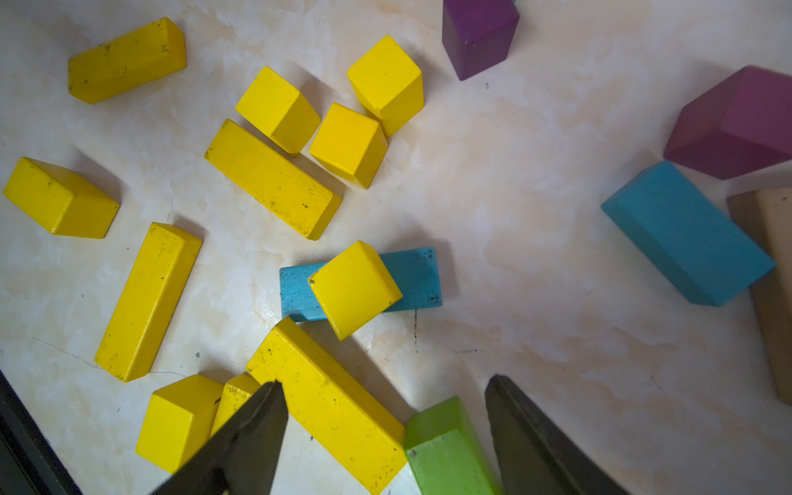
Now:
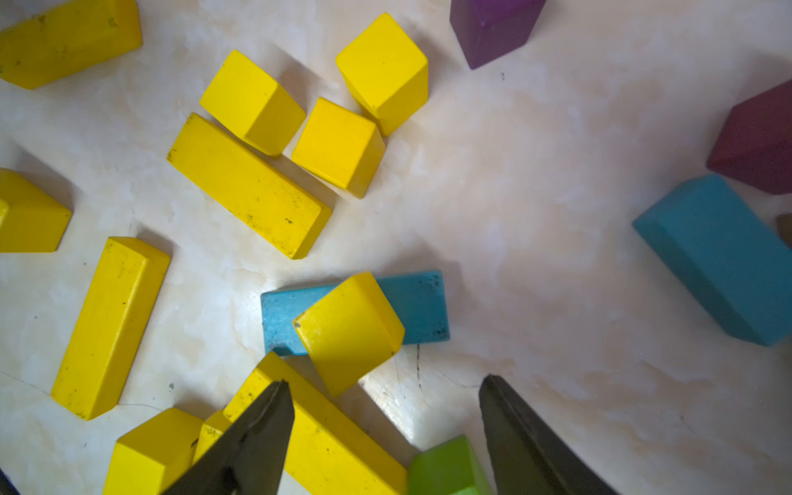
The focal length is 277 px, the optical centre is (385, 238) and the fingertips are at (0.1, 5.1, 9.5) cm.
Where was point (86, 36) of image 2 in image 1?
[142, 59]
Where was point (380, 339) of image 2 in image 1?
[379, 292]
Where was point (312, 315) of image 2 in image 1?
[323, 273]
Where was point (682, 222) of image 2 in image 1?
[640, 202]
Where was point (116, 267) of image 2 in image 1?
[157, 247]
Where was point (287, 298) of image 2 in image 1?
[302, 271]
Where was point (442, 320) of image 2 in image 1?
[435, 289]
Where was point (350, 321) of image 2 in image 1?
[354, 277]
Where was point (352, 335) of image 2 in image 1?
[357, 289]
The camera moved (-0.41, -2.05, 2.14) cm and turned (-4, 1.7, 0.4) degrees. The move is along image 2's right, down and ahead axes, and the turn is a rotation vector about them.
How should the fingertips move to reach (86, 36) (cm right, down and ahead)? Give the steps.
Same point in image 1: (142, 59)
Lens distortion: small
Without the rotation = (142, 59) rotated by (4, -1.7, -0.4) degrees = (113, 26)
Shift in x = 113 - 86 = 27 px
Pixels from centre = 113 - 385 = -272 px
Depth = (focal length · move right - pixels from centre · move ahead) / shift = (277 · (-0.41) - (-272) · 2.14) / 27 = (-113.57 - (-582.08)) / 27 = 468.51 / 27 = 17.4 cm
Right of the camera ≈ -18.9 cm
Down from the camera ≈ -11.9 cm
From the fingertips = (right, down, depth) - fingertips = (-18.9, -11.9, 17.4) - (0.1, 5.1, 9.5) = (-19.0, -17.0, 7.9) cm
Between the fingers? no
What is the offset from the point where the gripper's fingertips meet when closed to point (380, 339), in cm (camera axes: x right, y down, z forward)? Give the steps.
Same point in image 1: (379, 292)
Lens distortion: small
Without the rotation = (379, 292) rotated by (4, -1.7, -0.4) degrees = (371, 272)
Shift in y = 272 - 339 = -67 px
Pixels from centre = 272 - 238 = 34 px
Depth = (focal length · move down - pixels from centre · move ahead) / shift = (277 · (-2.05) - 34 · 2.14) / (-67) = (-567.85 - 72.76) / (-67) = -640.61 / (-67) = 9.6 cm
Right of the camera ≈ -0.2 cm
Down from the camera ≈ 3.3 cm
From the fingertips = (right, down, depth) - fingertips = (-0.2, 3.3, 9.6) - (0.1, 5.1, 9.5) = (-0.3, -1.8, 0.1) cm
Between the fingers? maybe
